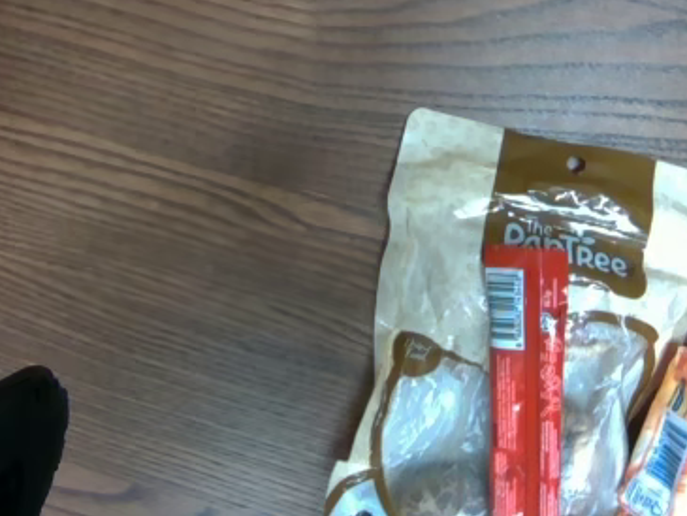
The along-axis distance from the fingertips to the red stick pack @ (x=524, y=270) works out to 5.4 in.
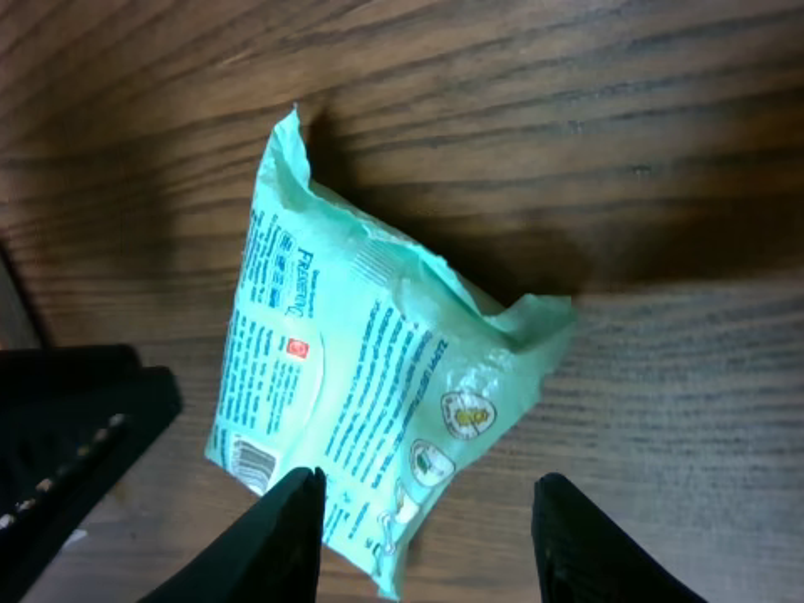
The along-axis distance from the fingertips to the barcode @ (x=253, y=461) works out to 2.0 in.
